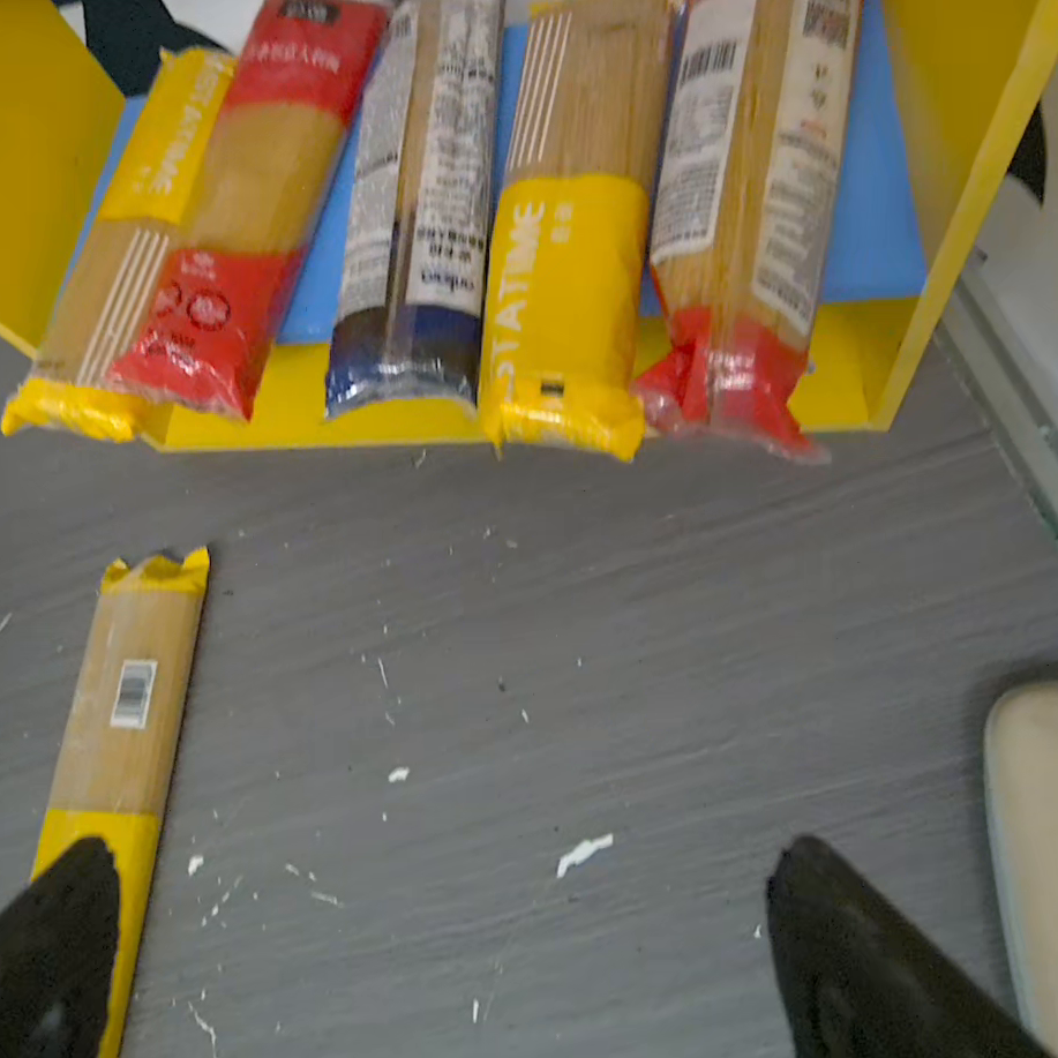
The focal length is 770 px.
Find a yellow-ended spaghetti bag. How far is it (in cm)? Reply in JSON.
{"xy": [65, 398], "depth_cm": 41.4}
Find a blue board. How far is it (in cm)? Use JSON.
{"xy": [872, 268], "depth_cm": 34.4}
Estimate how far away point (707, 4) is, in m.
0.398
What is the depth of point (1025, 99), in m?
0.253
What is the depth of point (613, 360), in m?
0.329
